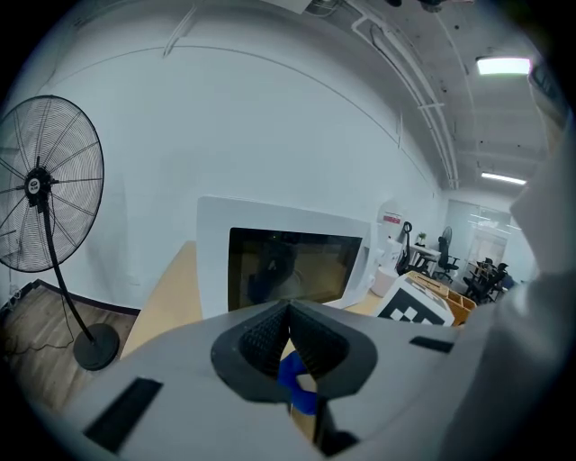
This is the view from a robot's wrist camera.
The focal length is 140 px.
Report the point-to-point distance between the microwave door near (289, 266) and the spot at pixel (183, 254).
Just about 532 millimetres.
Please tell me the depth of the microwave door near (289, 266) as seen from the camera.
The microwave door near (289, 266) sits about 224 millimetres away.
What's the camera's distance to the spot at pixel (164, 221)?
That's 662 millimetres.
